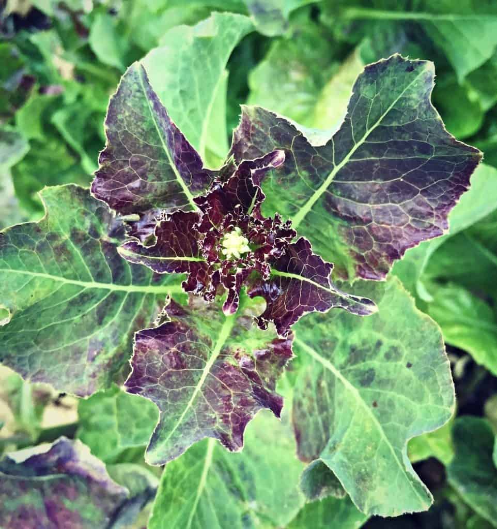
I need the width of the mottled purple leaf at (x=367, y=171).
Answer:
Approximately 10.8cm
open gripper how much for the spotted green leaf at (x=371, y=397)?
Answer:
Approximately 8.2cm
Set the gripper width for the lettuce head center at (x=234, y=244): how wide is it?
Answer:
Approximately 1.4cm
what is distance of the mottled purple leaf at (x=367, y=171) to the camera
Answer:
Approximately 41.5cm
